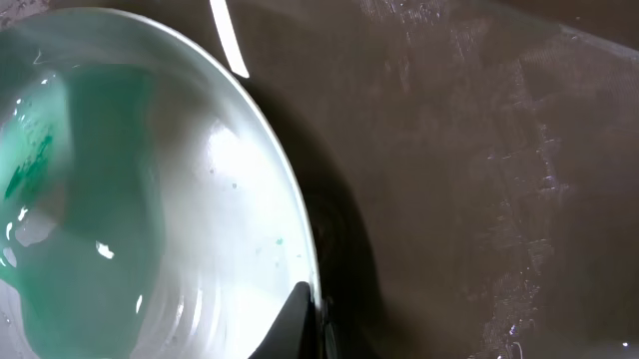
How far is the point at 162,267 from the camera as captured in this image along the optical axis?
115 millimetres

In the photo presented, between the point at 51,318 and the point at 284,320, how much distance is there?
4.58 inches

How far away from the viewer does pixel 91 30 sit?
0.372 ft

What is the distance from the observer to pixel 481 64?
9.3 cm

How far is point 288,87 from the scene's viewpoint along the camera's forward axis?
0.108 m

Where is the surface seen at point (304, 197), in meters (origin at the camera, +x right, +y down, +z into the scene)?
(-0.004, 0.006, 0.103)

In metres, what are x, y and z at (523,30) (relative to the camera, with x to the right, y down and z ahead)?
(0.059, -0.042, 0.091)

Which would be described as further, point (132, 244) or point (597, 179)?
point (132, 244)

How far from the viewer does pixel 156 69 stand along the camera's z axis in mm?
113

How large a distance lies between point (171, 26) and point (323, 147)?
0.246ft

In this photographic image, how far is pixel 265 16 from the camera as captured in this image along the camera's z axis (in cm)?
11.1

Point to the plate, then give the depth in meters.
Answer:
(150,199), 0.116 meters

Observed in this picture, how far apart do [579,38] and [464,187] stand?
50 mm

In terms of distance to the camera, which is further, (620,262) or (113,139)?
(113,139)

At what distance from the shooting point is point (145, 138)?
0.117 meters

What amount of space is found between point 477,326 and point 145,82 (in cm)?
13.4

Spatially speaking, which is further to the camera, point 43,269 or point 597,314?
point 43,269

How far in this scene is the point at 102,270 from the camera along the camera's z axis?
0.121 meters
